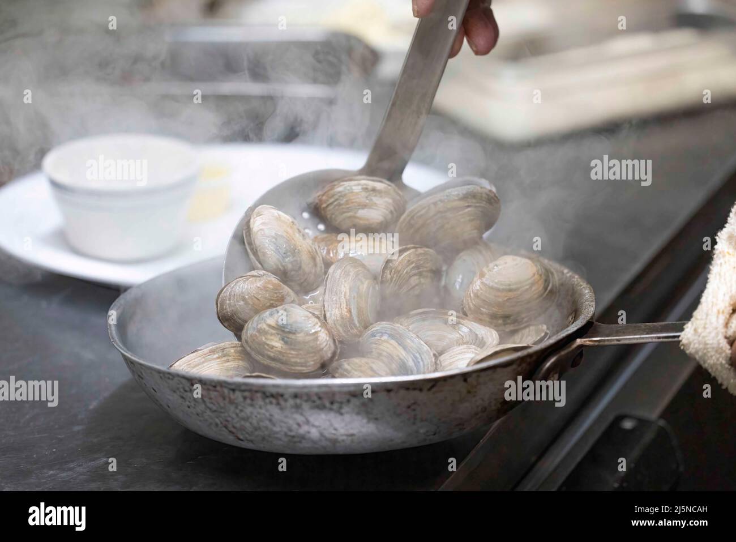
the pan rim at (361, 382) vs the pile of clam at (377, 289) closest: the pan rim
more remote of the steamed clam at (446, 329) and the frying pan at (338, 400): the steamed clam
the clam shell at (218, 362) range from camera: 21.4 in
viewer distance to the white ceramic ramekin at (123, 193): 28.3 in
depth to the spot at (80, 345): 26.4 in
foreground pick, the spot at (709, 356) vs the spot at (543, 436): the spot at (709, 356)
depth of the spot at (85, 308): 28.2 in
